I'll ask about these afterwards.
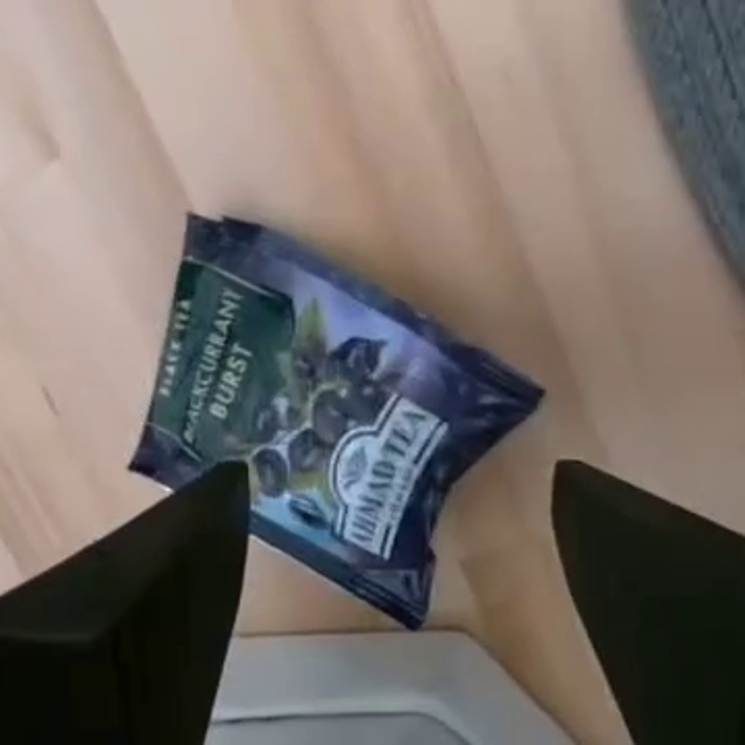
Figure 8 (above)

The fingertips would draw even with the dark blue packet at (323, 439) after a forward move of 0.020m.
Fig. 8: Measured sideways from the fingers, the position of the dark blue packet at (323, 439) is 0.014m to the left.
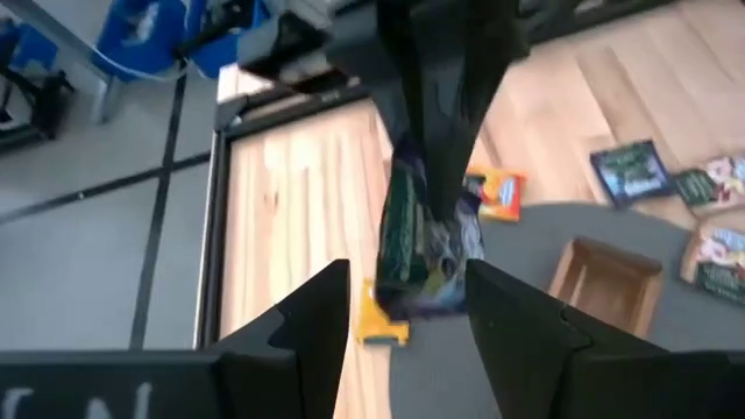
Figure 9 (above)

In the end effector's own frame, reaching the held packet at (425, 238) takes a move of 0.008m to the right, 0.000m up and 0.028m forward.
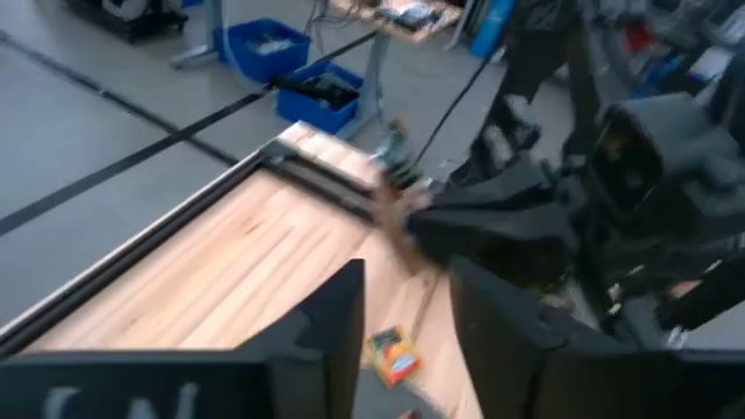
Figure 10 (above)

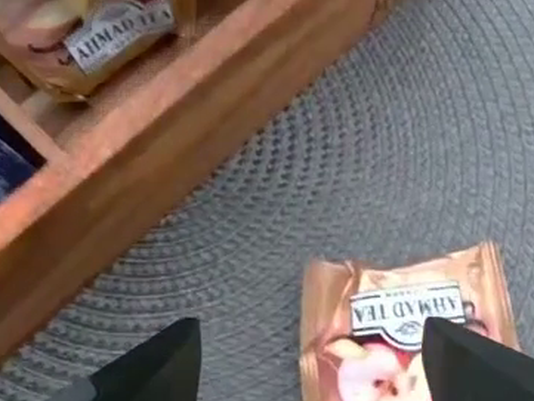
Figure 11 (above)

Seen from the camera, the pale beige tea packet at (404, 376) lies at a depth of 0.135m.
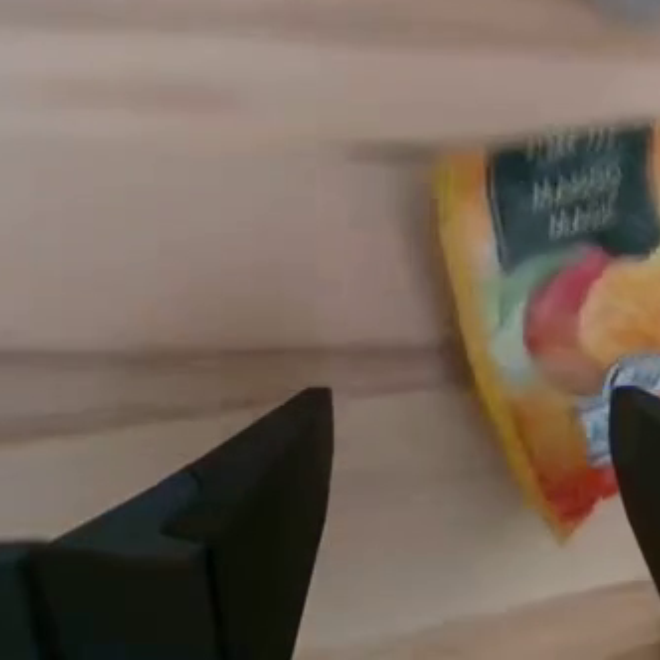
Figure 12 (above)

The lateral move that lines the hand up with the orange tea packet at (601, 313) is 0.029m to the right.
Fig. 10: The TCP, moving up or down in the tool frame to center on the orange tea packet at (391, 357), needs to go 0.306m down.
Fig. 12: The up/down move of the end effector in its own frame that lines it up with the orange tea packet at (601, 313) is 0.008m up.
